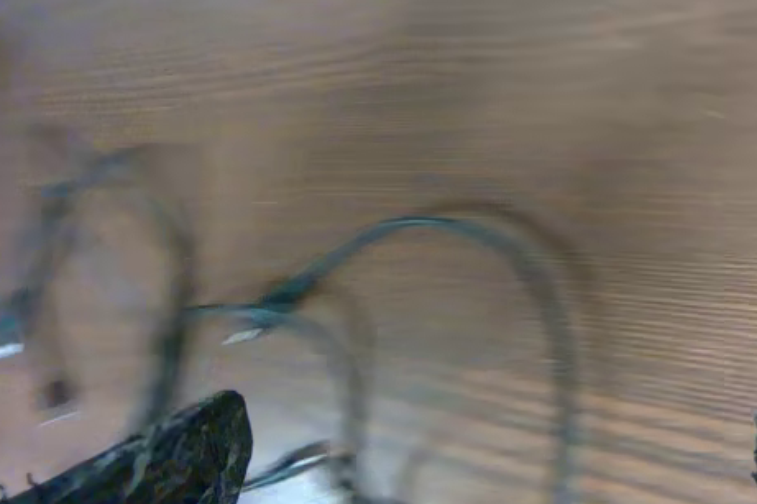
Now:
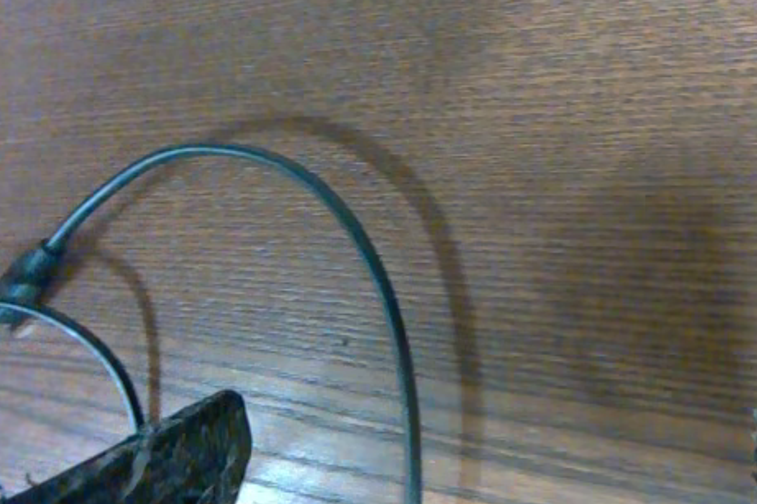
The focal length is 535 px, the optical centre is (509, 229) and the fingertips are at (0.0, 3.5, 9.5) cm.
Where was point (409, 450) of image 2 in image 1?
[558, 442]
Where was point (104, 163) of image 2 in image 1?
[342, 225]
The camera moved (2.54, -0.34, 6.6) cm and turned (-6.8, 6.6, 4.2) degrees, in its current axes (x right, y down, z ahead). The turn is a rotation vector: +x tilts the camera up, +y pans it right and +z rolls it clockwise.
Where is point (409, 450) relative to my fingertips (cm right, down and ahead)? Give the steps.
Same point in image 1: (558, 442)
Lens distortion: small
With the camera's turn undone = (558, 442) rotated by (6.8, -6.6, -4.2) degrees = (508, 369)
Parallax in x = 508 - 409 = 99 px
Pixels from centre = 508 - 509 = -1 px
Depth = (focal length * move right - pixels from centre * move ahead) / parallax = (535 * 2.54 - (-1) * 6.6) / 99 = (1358.9 - (-6.6)) / 99 = 1365.5 / 99 = 13.8 cm
Right of the camera = (x - centre x) * depth / focal length = (409 - 509) * 13.8 / 535 = -2.6 cm
Down from the camera = (y - centre y) * depth / focal length = (450 - 229) * 13.8 / 535 = 5.7 cm
Offset = (right, down, depth) - fingertips = (-2.6, 5.7, 13.8) - (0.0, 3.5, 9.5) = (-2.6, 2.2, 4.3) cm
Between the fingers? no
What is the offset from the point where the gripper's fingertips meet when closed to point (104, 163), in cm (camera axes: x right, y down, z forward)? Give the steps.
Same point in image 1: (342, 225)
Lens distortion: small
With the camera's turn undone = (342, 225) rotated by (6.8, -6.6, -4.2) degrees = (268, 175)
Parallax in x = 268 - 104 = 164 px
Pixels from centre = 268 - 509 = -241 px
Depth = (focal length * move right - pixels from centre * move ahead) / parallax = (535 * 2.54 - (-241) * 6.6) / 164 = (1358.9 - (-1590.6)) / 164 = 2949.5 / 164 = 18.0 cm
Right of the camera ~ -13.8 cm
Down from the camera ~ -2.3 cm
Offset = (right, down, depth) - fingertips = (-13.8, -2.3, 18.0) - (0.0, 3.5, 9.5) = (-13.8, -5.8, 8.5) cm
Between the fingers? no
